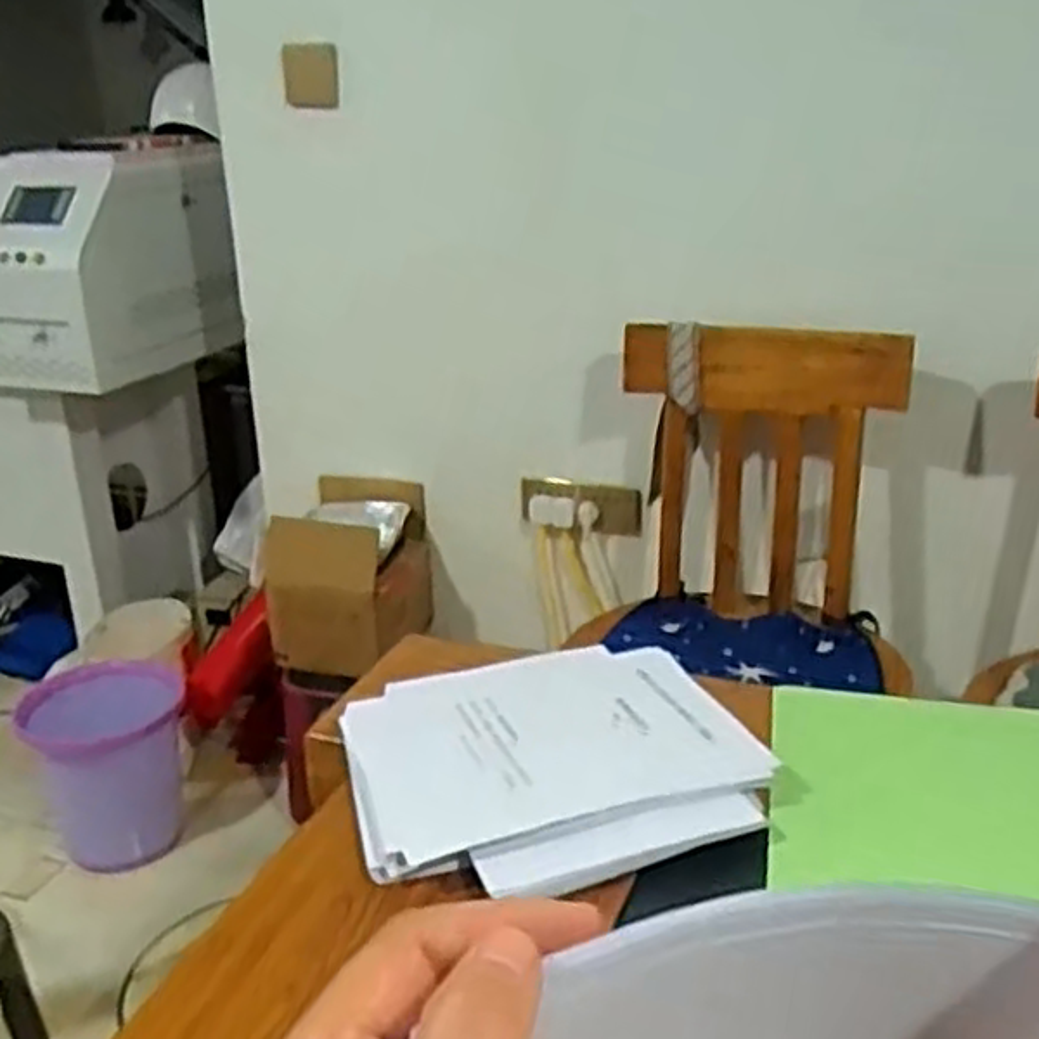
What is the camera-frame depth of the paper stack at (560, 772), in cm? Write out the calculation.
Opposite edges: (357, 828), (771, 750)
Physical size parallel to the image plane ≈ 33.5 cm
Apparent size = √((771 − 357)² + (828 − 750)²) = 421 px
Focal length ≈ 1110 px
Distance from the camera = focal length × physical size / apparent size = 1110 × 33.5 / 421 = 88.3 cm
